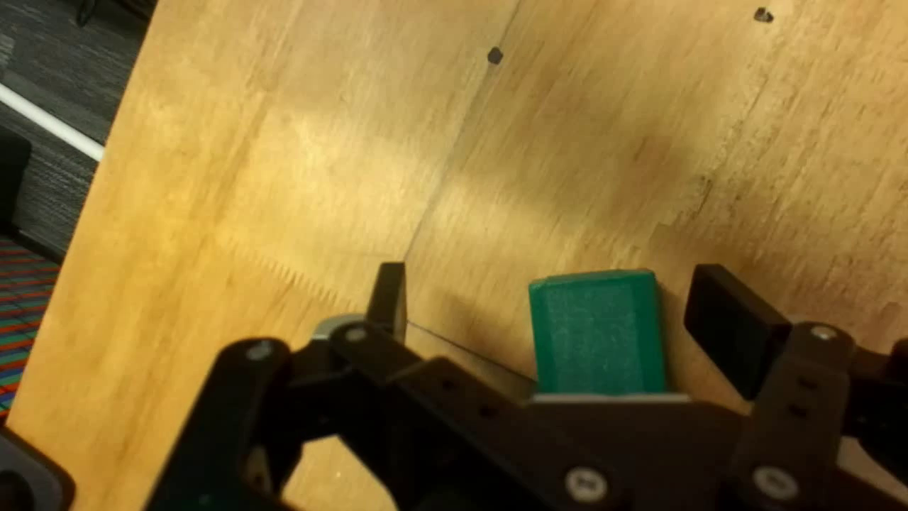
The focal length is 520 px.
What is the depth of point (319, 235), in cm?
21.7
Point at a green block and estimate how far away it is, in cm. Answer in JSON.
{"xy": [594, 309], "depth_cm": 15.7}
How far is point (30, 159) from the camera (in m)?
1.22
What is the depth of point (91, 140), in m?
1.17
